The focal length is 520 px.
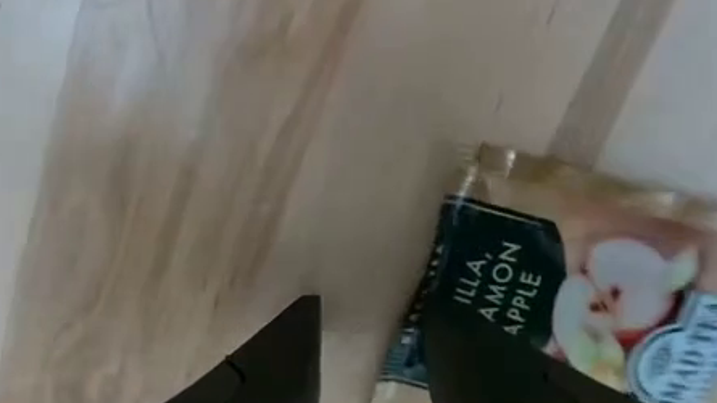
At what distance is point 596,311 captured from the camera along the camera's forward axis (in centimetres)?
10.8

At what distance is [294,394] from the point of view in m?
0.07

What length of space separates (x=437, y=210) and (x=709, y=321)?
63mm

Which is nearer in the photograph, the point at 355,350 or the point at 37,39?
the point at 37,39

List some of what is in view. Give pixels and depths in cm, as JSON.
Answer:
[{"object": "tea sachet", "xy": [566, 313], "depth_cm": 10.7}]

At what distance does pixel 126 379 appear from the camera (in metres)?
0.11

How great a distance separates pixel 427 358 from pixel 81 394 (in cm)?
7.8

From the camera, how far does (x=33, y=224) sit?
0.10m

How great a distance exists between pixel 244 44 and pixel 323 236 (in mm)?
40

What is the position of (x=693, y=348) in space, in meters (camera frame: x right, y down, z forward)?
(0.071, 0.031, 0.112)

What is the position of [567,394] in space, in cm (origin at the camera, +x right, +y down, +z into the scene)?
(2.6, 2.4, 6.4)

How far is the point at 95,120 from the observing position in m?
0.10

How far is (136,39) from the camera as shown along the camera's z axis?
94 mm

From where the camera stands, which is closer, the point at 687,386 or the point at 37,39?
the point at 37,39

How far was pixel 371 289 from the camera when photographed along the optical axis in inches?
4.35

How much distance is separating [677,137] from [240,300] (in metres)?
0.10

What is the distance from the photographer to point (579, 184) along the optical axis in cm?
10.5
